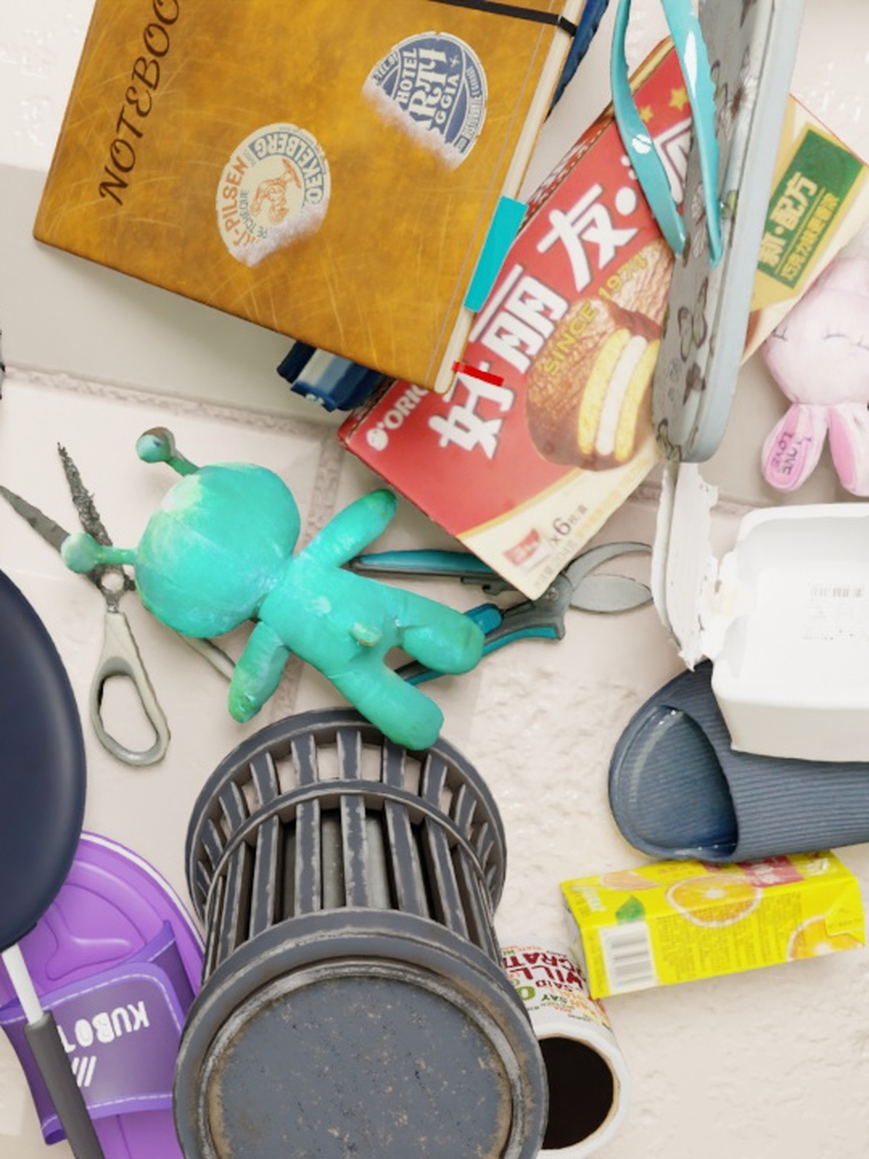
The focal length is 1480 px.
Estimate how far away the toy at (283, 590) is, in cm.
67.9
